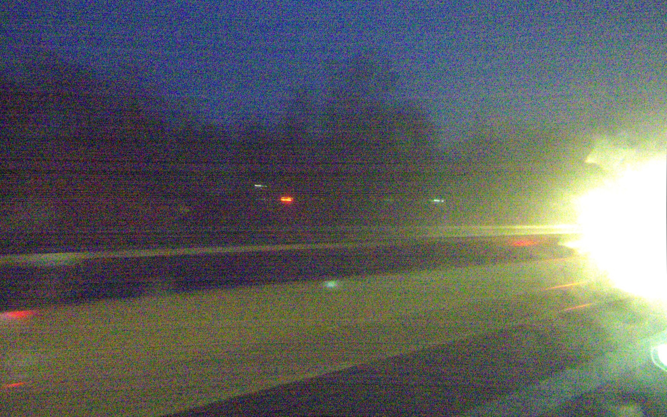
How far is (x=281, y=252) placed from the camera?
5.02m

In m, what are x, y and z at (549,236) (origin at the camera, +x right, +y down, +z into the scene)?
(5.52, 0.64, 8.84)

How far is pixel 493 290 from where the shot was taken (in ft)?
15.2

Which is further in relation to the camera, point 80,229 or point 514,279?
point 80,229

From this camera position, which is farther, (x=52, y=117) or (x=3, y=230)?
(x=52, y=117)

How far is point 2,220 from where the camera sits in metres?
18.8

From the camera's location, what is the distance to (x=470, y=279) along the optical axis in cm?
440

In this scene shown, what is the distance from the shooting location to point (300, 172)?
152ft

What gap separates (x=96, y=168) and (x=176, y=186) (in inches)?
233

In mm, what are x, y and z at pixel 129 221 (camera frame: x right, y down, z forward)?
(-13163, 649, 21759)

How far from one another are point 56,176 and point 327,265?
26.6 meters

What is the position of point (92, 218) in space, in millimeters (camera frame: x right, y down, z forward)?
(-14926, 450, 20989)

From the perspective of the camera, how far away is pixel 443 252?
675 cm

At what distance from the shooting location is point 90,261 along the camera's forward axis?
384cm

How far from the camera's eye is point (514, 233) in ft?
26.4

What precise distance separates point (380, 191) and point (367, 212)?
107 inches

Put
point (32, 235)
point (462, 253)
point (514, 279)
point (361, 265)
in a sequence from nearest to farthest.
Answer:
1. point (514, 279)
2. point (361, 265)
3. point (462, 253)
4. point (32, 235)

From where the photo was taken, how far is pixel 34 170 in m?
23.1

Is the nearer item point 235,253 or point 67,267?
point 67,267

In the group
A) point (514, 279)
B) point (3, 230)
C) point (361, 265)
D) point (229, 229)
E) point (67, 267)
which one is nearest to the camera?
point (67, 267)

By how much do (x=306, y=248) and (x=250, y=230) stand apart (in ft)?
68.1

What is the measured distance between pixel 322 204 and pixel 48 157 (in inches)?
878

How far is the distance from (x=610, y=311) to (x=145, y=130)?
1250 inches
